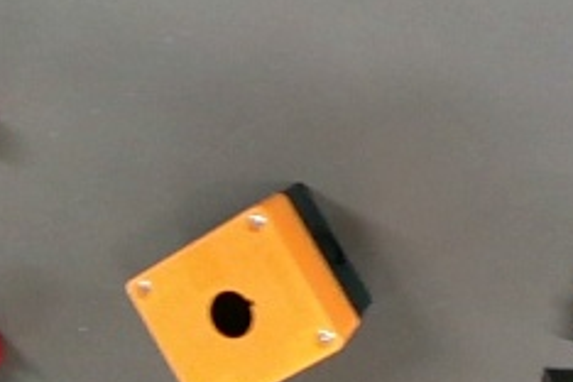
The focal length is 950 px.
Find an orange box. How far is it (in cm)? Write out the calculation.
Location: (260, 297)
Edge pixels: (165, 354), (341, 252)
Apparent size = √((341 − 165)² + (354 − 252)²) = 203 px
True size ≈ 9.3 cm
Distance = focal length × true size / apparent size = 950 × 9.3 / 203 = 43.5 cm
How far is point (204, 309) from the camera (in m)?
0.423
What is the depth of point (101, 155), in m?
0.501
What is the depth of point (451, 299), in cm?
45.8
